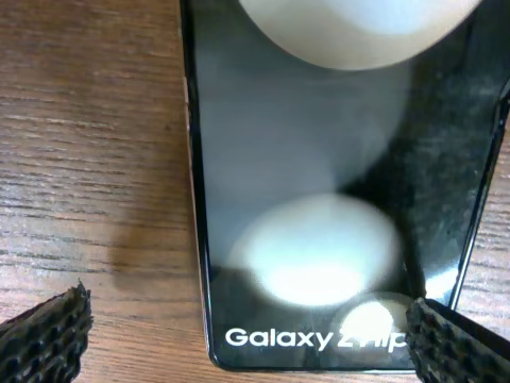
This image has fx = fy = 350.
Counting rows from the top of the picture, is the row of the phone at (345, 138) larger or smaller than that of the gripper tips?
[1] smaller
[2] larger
1
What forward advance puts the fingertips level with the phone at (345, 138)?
0.009m
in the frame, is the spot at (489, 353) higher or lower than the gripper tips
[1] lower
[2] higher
1
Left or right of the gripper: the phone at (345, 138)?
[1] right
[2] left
1
